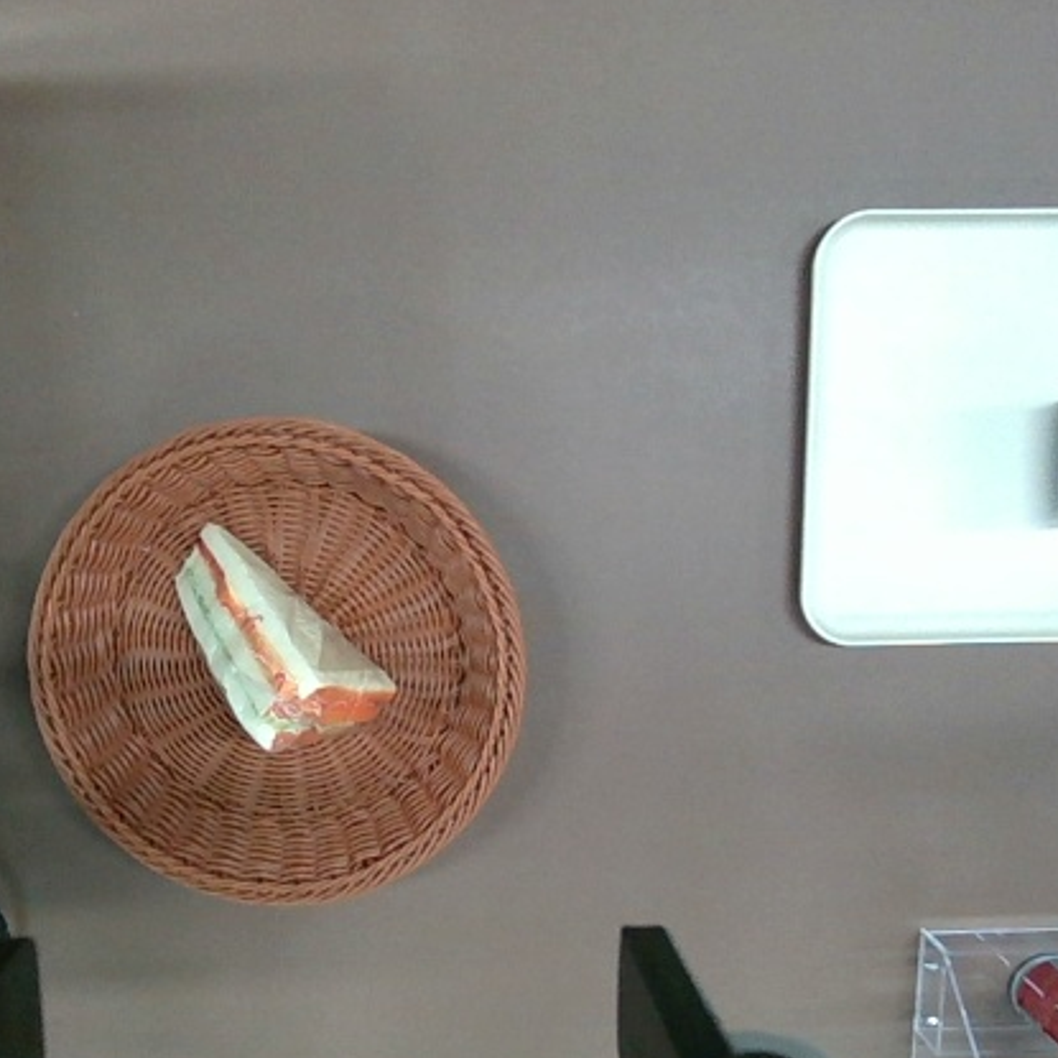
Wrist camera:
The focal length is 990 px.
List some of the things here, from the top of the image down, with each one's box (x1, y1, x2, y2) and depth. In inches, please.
- round wicker basket: [28, 418, 525, 902]; 24.7 in
- wrapped sandwich: [176, 523, 395, 750]; 20.1 in

